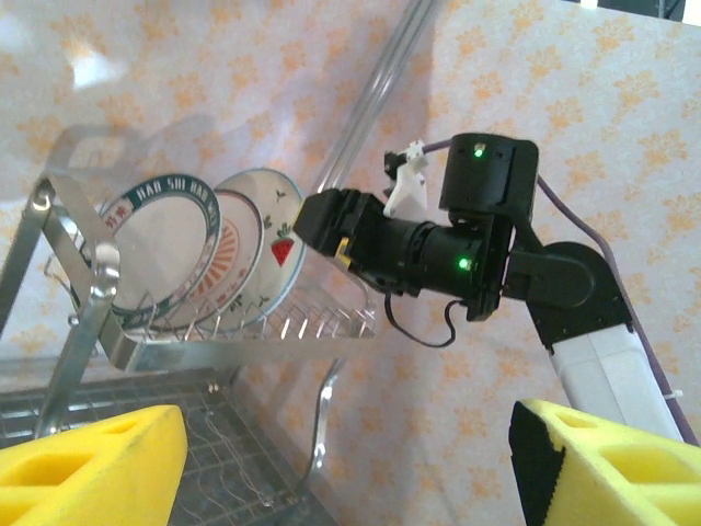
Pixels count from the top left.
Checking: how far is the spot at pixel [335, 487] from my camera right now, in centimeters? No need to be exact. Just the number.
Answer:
83
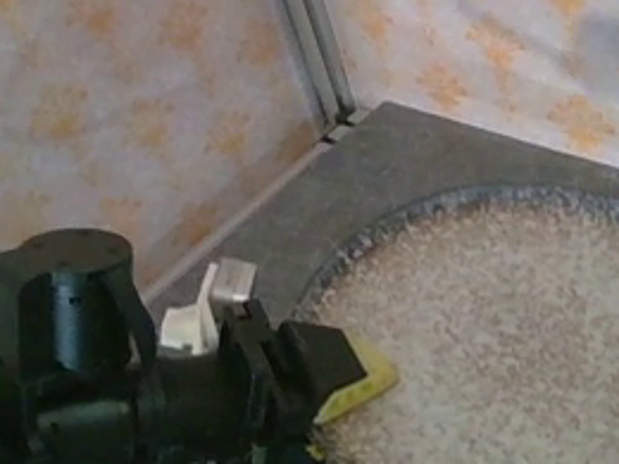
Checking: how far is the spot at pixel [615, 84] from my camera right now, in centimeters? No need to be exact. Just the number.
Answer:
70
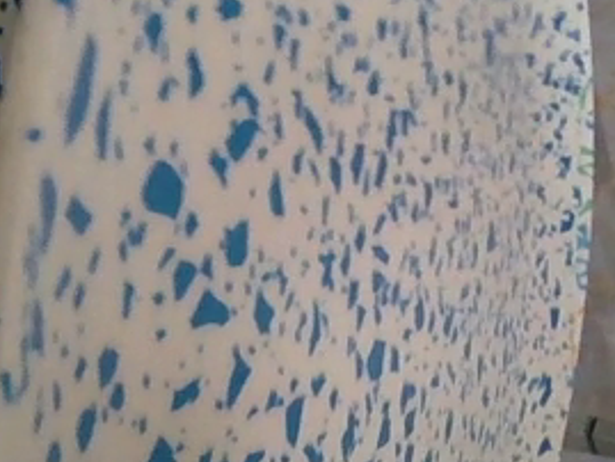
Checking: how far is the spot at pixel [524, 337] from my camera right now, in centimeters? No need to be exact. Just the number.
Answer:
24
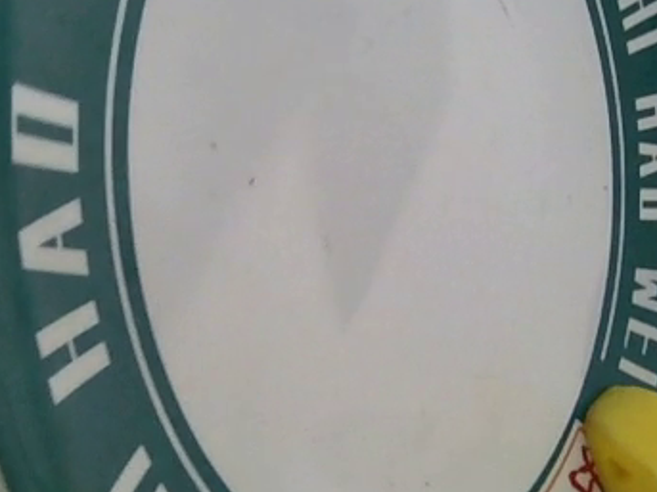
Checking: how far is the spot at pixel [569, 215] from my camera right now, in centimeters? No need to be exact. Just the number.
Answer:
17
